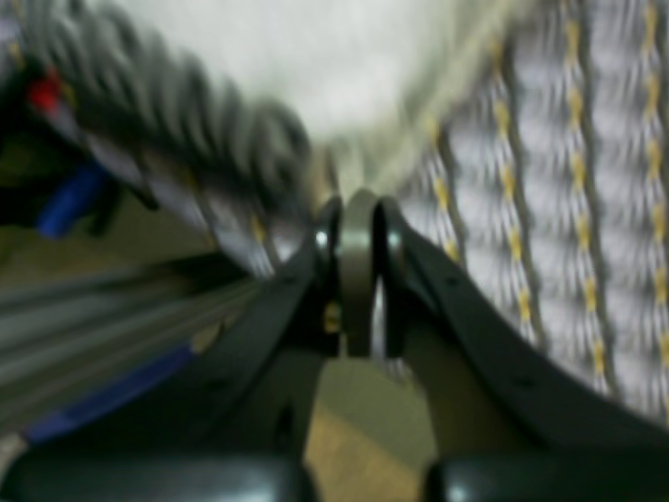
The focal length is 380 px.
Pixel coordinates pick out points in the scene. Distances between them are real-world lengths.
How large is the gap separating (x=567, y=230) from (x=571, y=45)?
7.2cm

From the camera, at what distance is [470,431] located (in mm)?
62

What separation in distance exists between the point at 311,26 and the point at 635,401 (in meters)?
0.21

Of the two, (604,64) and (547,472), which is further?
(604,64)

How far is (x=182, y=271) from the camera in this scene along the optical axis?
0.35 meters

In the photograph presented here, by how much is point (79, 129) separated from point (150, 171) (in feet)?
0.15

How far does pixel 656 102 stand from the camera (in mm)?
134

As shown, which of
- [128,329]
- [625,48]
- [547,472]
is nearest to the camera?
[547,472]

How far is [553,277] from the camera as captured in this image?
0.495ft

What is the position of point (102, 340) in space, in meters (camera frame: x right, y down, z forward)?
(-0.140, 0.055, 0.247)

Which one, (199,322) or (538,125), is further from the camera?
(199,322)

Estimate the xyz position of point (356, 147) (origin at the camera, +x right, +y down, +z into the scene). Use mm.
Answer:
(9, -42, 155)

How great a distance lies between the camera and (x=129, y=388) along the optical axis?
11.60 inches

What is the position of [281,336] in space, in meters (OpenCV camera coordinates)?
(-0.009, 0.015, 0.069)

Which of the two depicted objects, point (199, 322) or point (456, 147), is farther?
point (199, 322)

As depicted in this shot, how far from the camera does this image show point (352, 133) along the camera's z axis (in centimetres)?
15.4

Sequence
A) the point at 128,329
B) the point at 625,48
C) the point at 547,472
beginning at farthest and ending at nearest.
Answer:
the point at 128,329 > the point at 625,48 > the point at 547,472

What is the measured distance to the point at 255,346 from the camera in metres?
0.07

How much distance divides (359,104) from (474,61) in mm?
49

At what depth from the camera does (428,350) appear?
0.264 feet

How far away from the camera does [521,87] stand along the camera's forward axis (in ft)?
0.47

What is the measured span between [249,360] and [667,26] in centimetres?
18.6

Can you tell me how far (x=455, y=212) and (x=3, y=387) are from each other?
224mm
